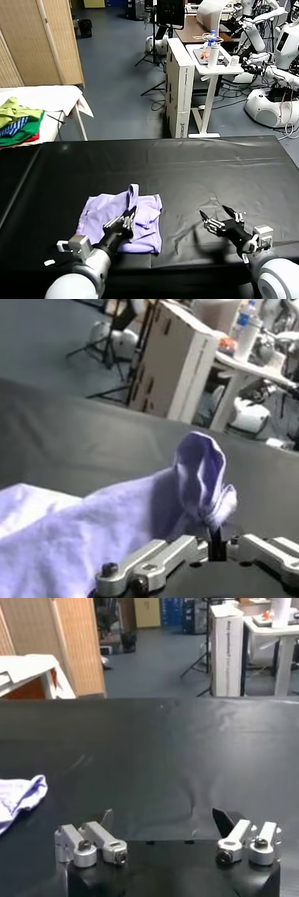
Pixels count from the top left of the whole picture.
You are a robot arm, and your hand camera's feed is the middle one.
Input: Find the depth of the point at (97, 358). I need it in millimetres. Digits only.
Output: 3504
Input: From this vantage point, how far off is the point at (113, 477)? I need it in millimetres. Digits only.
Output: 450
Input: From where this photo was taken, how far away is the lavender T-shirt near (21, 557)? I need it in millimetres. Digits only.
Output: 266
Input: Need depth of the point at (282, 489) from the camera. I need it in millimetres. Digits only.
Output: 564
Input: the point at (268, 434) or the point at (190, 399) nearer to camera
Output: point at (190, 399)
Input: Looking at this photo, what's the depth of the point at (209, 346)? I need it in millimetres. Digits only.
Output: 1300
